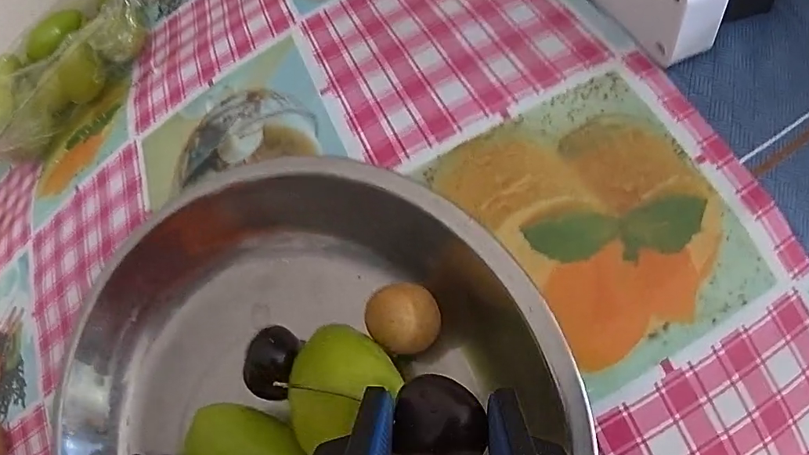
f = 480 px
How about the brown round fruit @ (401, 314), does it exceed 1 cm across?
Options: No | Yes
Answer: Yes
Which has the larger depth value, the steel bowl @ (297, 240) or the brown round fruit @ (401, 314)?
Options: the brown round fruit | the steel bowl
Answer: the steel bowl
